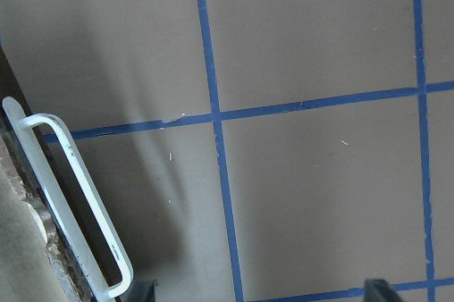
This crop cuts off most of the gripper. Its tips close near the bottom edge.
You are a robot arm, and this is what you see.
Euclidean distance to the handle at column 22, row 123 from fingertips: 26.3 cm
